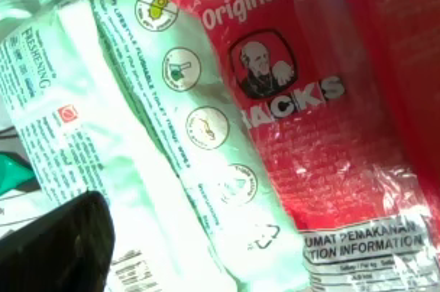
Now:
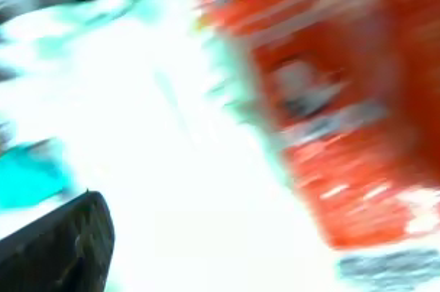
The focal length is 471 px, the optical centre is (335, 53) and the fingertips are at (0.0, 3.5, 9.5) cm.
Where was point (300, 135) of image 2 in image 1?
[263, 116]
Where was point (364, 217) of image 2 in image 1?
[328, 198]
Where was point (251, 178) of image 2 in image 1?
[214, 163]
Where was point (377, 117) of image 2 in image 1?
[343, 94]
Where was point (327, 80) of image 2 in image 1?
[290, 58]
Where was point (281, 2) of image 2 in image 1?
out of view
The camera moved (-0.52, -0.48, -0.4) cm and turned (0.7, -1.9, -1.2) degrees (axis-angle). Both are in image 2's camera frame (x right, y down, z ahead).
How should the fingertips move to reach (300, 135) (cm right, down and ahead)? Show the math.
Same point in image 1: (263, 116)
Lens distortion: small
Without the rotation = (263, 116) rotated by (-0.7, 1.9, 1.2) degrees = (277, 120)
Parallax in x = 277 − 300 = -23 px
Pixels from centre = 277 − 335 = -58 px
Depth = (focal length × move right − pixels from centre × move ahead) ÷ parallax = (471 × (-0.52) − (-58) × (-0.4)) ÷ (-23) = (-244.92 − 23.2) ÷ (-23) = -268.12 ÷ (-23) = 11.7 cm
Right of the camera = (x − centre x) × depth ÷ focal length = (300 − 335) × 11.7 ÷ 471 = -0.9 cm
Down from the camera = (y − centre y) × depth ÷ focal length = (135 − 53) × 11.7 ÷ 471 = 2.0 cm
From the fingertips = (right, down, depth) − fingertips = (-0.9, 2.0, 11.7) − (0.0, 3.5, 9.5) = (-0.9, -1.5, 2.2) cm
Between the fingers? no
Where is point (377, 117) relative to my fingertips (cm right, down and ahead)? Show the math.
Same point in image 1: (343, 94)
Lens distortion: small
Without the rotation = (343, 94) rotated by (-0.7, 1.9, 1.2) degrees = (358, 100)
Parallax in x = 358 − 377 = -19 px
Pixels from centre = 358 − 335 = 23 px
Depth = (focal length × move right − pixels from centre × move ahead) ÷ parallax = (471 × (-0.52) − 23 × (-0.4)) ÷ (-19) = (-244.92 − (-9.2)) ÷ (-19) = -235.72 ÷ (-19) = 12.4 cm
Right of the camera = (x − centre x) × depth ÷ focal length = (377 − 335) × 12.4 ÷ 471 = 1.1 cm
Down from the camera = (y − centre y) × depth ÷ focal length = (117 − 53) × 12.4 ÷ 471 = 1.7 cm
From the fingertips = (right, down, depth) − fingertips = (1.1, 1.7, 12.4) − (0.0, 3.5, 9.5) = (1.1, -1.8, 2.9) cm
Between the fingers? no
